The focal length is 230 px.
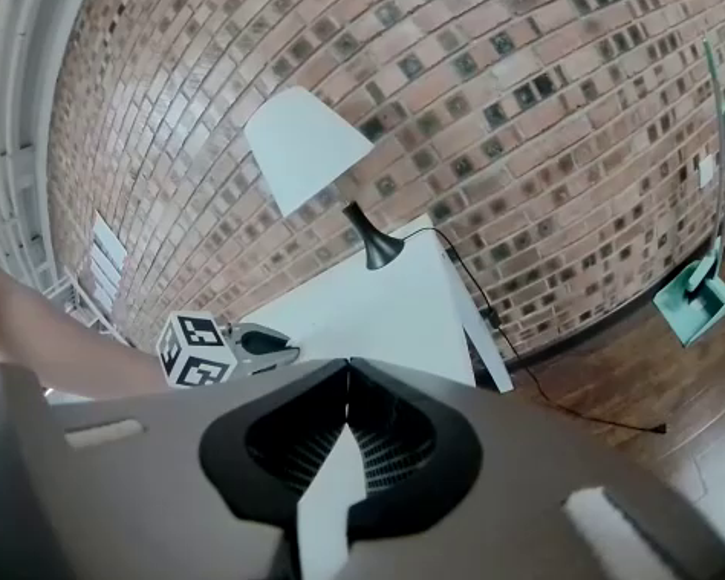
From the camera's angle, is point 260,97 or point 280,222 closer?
point 260,97

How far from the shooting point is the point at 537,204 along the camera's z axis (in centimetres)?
45.8

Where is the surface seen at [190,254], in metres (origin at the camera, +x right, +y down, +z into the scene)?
(-0.651, -0.112, 0.736)

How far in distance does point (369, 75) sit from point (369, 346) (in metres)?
0.51

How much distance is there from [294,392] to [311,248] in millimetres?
588

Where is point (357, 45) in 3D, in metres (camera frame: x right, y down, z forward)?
(-0.003, -0.488, 0.307)

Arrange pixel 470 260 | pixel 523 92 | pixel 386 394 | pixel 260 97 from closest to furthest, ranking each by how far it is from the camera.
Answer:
pixel 386 394
pixel 523 92
pixel 260 97
pixel 470 260

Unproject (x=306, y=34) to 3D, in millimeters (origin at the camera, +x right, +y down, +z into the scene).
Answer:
(-112, -530, 295)

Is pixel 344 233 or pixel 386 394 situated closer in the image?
pixel 386 394

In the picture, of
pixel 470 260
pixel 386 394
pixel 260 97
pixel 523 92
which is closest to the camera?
pixel 386 394

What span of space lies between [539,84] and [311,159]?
0.51m

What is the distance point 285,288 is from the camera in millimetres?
748

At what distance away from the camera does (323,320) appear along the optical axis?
0.45 metres

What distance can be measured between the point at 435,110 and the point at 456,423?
52.5 cm

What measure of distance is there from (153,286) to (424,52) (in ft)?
4.70

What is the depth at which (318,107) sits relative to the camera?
0.957ft

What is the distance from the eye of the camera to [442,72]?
32.5 cm

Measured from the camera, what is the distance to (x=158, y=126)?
44.1 cm

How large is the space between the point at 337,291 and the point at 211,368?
0.31 m

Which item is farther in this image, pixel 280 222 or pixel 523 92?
pixel 280 222

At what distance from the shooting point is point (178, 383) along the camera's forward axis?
0.721ft

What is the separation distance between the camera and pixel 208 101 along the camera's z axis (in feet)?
1.31

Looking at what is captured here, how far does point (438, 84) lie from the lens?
0.34 meters
